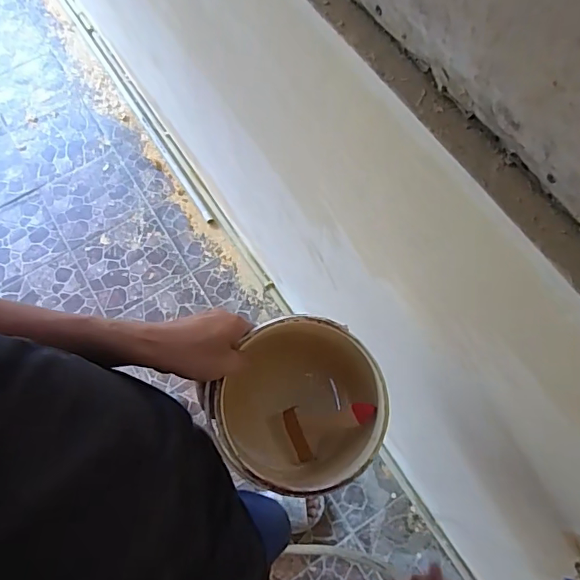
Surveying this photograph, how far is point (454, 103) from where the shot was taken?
1.286 feet

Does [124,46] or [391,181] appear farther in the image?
[124,46]

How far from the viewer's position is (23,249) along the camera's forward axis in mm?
1646

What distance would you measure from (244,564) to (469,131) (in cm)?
46.0

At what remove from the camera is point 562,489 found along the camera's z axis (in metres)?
0.55

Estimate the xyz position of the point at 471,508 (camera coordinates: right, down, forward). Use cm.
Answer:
(34.1, 41.1, 94.3)

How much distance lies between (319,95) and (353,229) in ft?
0.65

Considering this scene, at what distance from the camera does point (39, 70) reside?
1941mm

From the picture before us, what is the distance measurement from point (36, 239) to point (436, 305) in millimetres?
1504

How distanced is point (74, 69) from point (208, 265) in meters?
1.07

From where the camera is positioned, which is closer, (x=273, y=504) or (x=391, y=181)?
(x=391, y=181)

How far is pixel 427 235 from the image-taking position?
491 mm

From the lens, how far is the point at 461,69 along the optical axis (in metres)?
0.36

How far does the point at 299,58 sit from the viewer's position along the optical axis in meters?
0.51

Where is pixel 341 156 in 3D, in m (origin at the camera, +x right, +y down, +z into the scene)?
(0.059, -0.154, 0.557)

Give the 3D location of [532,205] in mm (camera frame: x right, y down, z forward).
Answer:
(182, -64, 364)

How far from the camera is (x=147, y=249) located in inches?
64.53

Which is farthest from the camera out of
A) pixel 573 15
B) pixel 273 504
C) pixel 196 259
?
pixel 196 259

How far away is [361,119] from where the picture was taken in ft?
1.53

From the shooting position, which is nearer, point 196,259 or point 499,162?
point 499,162

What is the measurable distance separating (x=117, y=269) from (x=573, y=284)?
4.880 feet

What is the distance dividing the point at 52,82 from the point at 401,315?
185.4 centimetres

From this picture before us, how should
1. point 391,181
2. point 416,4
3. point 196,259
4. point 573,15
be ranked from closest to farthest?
1. point 573,15
2. point 416,4
3. point 391,181
4. point 196,259
